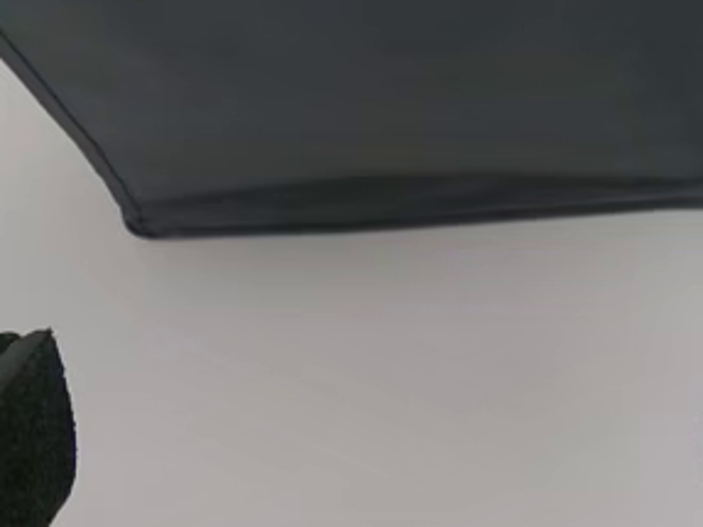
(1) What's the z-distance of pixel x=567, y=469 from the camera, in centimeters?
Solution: About 38.5 cm.
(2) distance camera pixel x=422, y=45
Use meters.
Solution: Its depth is about 0.318 m.
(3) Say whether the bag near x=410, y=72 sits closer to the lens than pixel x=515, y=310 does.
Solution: yes
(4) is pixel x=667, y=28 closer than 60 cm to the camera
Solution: yes
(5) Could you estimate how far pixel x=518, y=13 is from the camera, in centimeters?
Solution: 30.3 cm, roughly.
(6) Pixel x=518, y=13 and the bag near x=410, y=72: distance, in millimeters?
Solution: Looks like 47 mm.
